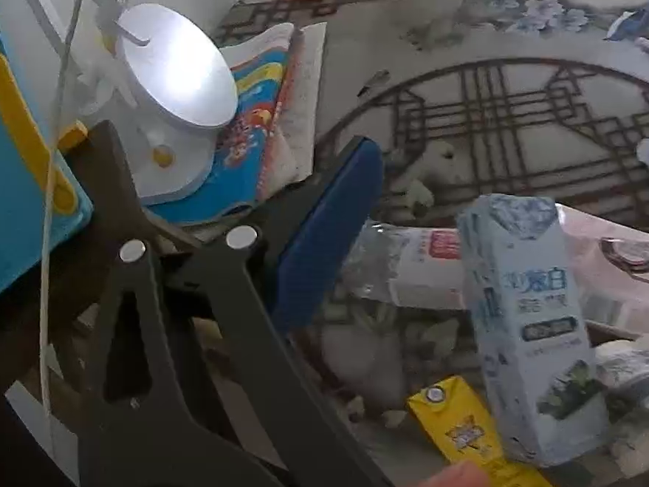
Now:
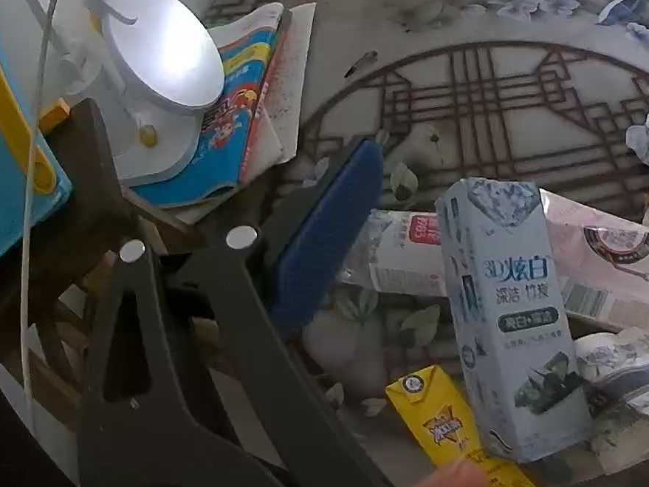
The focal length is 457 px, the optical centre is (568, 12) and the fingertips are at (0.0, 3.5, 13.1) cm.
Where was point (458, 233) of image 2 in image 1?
[479, 248]
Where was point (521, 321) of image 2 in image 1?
[542, 330]
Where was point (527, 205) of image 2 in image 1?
[545, 219]
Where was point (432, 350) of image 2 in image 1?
[452, 361]
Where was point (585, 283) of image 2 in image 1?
[602, 293]
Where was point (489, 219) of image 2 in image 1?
[509, 233]
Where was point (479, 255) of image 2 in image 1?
[500, 268]
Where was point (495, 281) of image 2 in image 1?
[515, 292]
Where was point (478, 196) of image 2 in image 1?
[498, 211]
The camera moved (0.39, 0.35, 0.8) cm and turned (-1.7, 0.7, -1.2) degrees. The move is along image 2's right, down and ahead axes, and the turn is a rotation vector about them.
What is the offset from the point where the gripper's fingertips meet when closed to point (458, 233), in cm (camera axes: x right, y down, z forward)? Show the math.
Match in image 1: (479, 248)
Lens distortion: too large to triangulate
Depth by eye ≈ 19.1 cm
Right of the camera ≈ -5.1 cm
Down from the camera ≈ 10.4 cm
Offset = (right, down, depth) - fingertips = (-5.1, 10.4, 19.1) - (0.0, 3.5, 13.1) = (-5.1, 6.9, 6.0) cm
Would the fingertips close on that exact spot? no
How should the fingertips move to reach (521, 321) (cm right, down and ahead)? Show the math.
Match in image 1: (542, 330)
Lens distortion: too large to triangulate
Depth by eye ≈ 17.1 cm
Right of the camera ≈ -2.1 cm
Down from the camera ≈ 14.0 cm
Offset = (right, down, depth) - fingertips = (-2.1, 14.0, 17.1) - (0.0, 3.5, 13.1) = (-2.1, 10.5, 4.0) cm
Would the fingertips close on that exact spot? no
